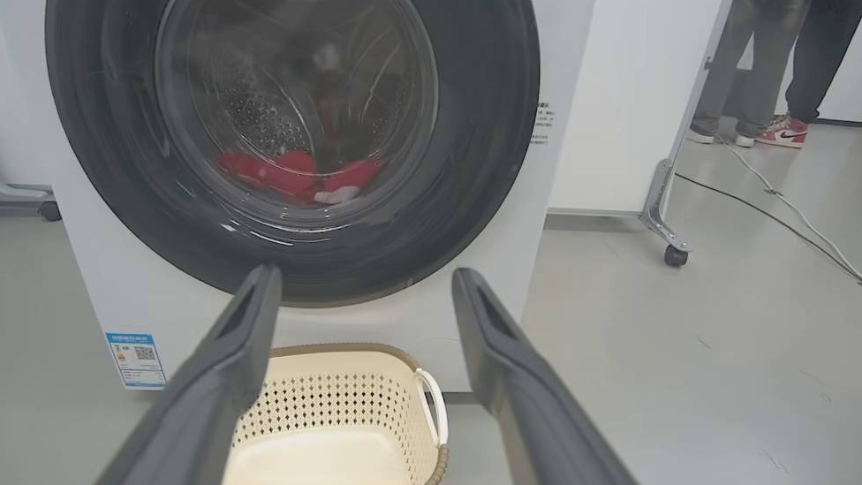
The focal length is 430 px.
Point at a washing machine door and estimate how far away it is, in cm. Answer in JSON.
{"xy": [487, 120], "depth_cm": 43.0}
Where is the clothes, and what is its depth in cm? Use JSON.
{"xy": [290, 174], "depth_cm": 56.1}
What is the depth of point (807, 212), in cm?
143.9
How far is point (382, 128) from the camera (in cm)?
51.1
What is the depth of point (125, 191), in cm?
47.4
